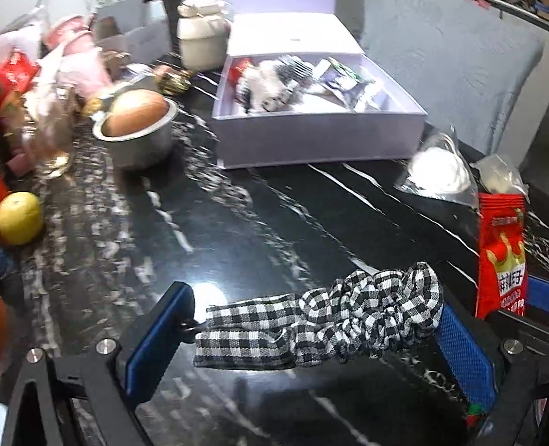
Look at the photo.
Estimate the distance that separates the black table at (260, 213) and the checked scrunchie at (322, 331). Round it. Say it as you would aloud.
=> seventeen centimetres
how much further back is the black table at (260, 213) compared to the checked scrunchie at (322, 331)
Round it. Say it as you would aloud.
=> sixteen centimetres
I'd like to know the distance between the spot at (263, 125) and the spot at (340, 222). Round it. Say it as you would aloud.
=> twelve centimetres
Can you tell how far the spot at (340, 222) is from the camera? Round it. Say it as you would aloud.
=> twenty-four centimetres
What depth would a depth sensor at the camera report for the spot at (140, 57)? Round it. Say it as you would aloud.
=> fifty-five centimetres
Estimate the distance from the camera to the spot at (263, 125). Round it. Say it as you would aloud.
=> twenty-six centimetres
